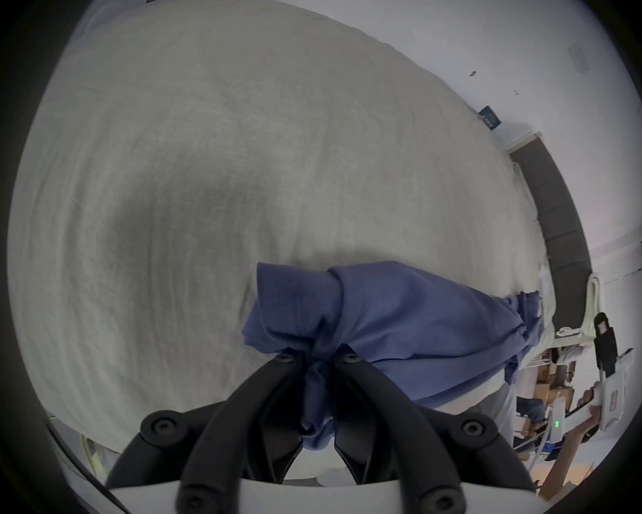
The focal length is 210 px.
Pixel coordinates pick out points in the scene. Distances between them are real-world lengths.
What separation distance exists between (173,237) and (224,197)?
1.52 inches

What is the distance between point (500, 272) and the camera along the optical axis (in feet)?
0.917

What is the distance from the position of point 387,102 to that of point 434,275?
249mm

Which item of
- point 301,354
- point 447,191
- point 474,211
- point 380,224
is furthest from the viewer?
point 474,211

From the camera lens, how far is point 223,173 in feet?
0.374

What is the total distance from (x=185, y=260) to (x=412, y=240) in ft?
0.577

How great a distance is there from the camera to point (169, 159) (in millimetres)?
100

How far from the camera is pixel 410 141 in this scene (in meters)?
0.224

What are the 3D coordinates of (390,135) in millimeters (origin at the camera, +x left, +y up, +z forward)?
(-82, 142, 205)

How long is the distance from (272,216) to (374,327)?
0.095m

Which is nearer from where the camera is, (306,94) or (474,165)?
(306,94)

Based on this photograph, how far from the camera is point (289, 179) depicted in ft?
0.437

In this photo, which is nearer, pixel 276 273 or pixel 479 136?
pixel 276 273

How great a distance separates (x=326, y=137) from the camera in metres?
0.158

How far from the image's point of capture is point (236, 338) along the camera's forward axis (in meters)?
0.097

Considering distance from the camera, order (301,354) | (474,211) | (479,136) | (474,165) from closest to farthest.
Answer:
(301,354), (474,211), (474,165), (479,136)

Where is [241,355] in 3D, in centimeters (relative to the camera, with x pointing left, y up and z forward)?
(4.3, -5.2, 9.6)

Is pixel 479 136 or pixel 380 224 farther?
pixel 479 136

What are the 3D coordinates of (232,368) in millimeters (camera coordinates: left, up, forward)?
(47, -59, 92)

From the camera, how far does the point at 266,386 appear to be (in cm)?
6.6

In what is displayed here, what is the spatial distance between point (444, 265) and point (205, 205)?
0.218 meters

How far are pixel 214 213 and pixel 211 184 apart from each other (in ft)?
0.068

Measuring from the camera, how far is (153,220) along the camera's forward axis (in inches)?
3.54
